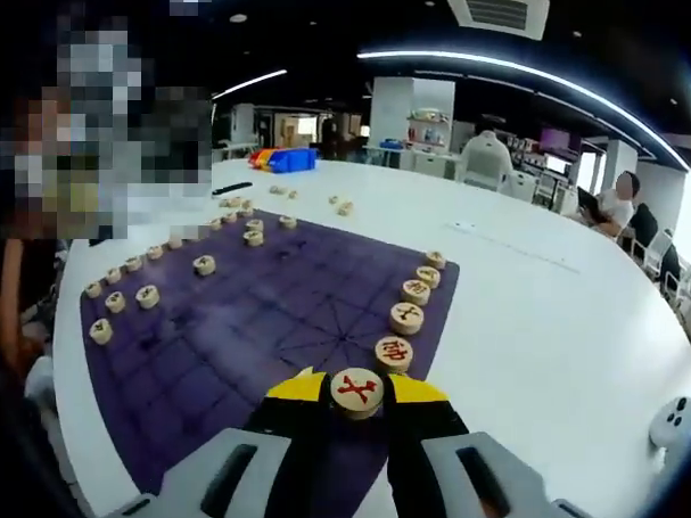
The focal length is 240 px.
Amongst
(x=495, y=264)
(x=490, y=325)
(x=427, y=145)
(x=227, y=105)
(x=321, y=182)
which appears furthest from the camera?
(x=227, y=105)

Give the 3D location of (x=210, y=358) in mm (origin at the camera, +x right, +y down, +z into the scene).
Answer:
(-102, 73, 147)

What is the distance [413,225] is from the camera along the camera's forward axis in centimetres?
39.0

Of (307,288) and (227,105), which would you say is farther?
(227,105)

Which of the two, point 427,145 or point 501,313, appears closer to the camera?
point 501,313

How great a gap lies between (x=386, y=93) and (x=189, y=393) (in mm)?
5863

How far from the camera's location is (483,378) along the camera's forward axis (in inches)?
5.42

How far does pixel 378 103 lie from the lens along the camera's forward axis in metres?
4.615

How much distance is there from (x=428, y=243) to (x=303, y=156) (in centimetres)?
68.5

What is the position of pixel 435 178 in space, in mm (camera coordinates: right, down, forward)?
(366, -334, 897)

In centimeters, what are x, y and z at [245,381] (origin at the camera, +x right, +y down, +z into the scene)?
(-6.8, 8.1, 13.4)

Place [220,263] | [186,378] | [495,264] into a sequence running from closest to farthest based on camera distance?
[186,378], [220,263], [495,264]

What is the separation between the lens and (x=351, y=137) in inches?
203.04

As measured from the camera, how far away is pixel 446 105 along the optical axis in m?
3.056

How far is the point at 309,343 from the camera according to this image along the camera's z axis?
17.0 cm

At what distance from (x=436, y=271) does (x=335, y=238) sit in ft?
0.487

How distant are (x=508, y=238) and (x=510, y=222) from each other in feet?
0.431

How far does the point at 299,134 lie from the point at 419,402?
6028 millimetres

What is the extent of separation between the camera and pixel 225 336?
0.552 ft

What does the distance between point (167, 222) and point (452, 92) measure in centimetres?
424.7

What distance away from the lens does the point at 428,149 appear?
10.673ft

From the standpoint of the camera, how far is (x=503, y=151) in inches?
76.11

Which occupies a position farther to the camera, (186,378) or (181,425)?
(186,378)
